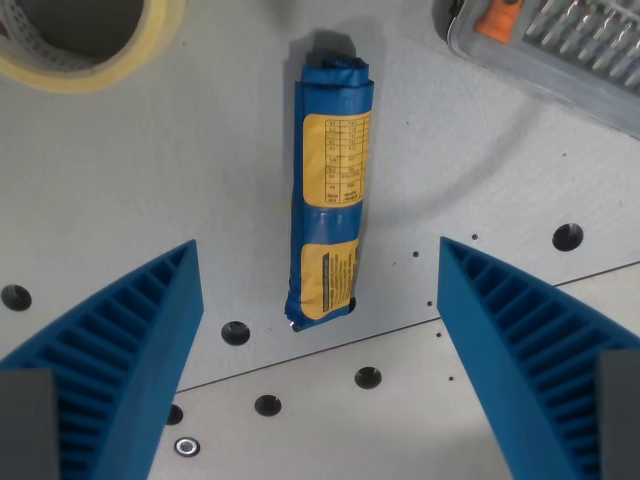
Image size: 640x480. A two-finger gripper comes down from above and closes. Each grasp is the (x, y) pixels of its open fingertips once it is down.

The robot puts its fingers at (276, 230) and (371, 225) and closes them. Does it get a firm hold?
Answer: Yes

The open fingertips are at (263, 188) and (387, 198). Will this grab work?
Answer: Yes

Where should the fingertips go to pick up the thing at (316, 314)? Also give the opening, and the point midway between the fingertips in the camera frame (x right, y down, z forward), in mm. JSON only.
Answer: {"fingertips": [[271, 195], [379, 200]], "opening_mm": 61, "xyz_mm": [2, -27, 338]}

